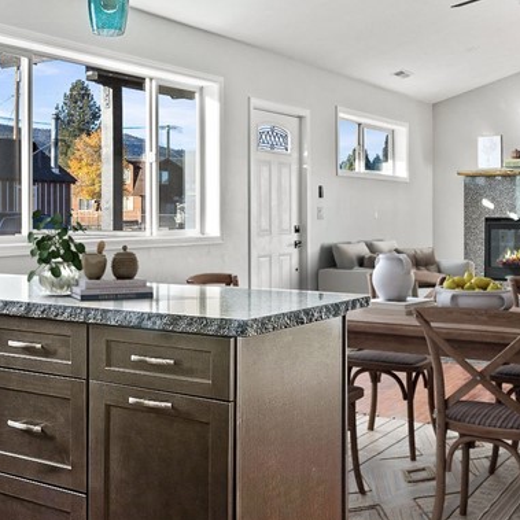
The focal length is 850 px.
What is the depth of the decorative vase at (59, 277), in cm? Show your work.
Opposite edges: (32, 279), (79, 279)
True span: about 14.8 cm
Span in pixels = 79 - 32 = 47 px
Distance = focal length * true span / span in pixels = 850 * 14.8 / 47 = 267.7 cm
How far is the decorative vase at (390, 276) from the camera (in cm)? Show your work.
Opposite edges: (393, 251), (393, 302)
True span: about 23.2 cm
Span in pixels = 302 - 251 = 51 px
Distance = focal length * true span / span in pixels = 850 * 23.2 / 51 = 386.7 cm
